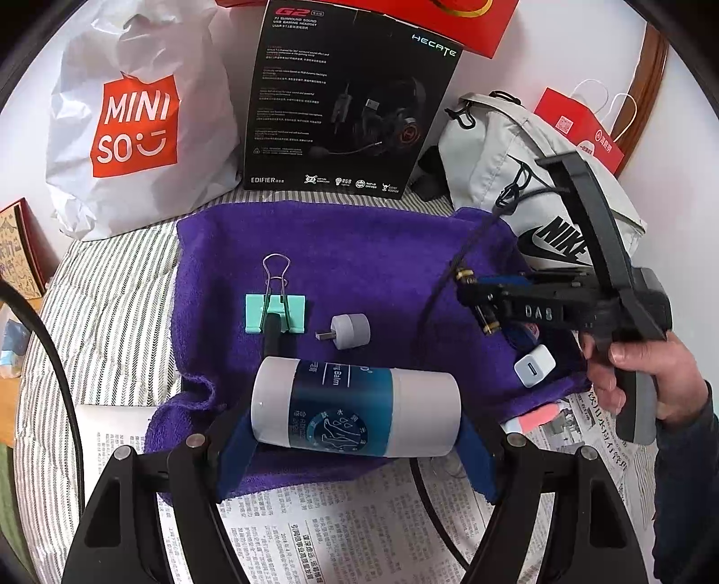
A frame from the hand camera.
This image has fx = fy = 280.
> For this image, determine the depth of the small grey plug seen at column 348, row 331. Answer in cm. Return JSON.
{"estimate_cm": 18}
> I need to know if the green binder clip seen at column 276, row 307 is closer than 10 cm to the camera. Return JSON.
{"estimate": false}
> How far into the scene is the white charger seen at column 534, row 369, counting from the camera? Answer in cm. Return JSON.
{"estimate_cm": 20}
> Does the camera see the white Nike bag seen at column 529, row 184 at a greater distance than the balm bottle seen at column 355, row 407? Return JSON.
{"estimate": true}
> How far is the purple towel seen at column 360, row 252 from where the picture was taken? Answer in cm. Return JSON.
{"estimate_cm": 26}
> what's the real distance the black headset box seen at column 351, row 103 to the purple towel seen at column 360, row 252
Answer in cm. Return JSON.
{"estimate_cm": 17}
